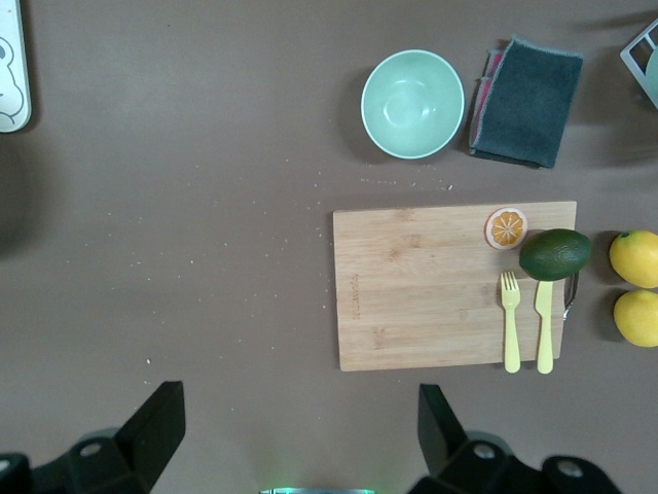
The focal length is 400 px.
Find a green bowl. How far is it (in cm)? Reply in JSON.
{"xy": [412, 98], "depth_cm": 49.5}
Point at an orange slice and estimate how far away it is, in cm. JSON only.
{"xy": [506, 228], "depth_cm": 53.4}
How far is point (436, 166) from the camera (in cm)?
53.0
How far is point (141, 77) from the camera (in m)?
0.50
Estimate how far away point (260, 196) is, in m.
0.54
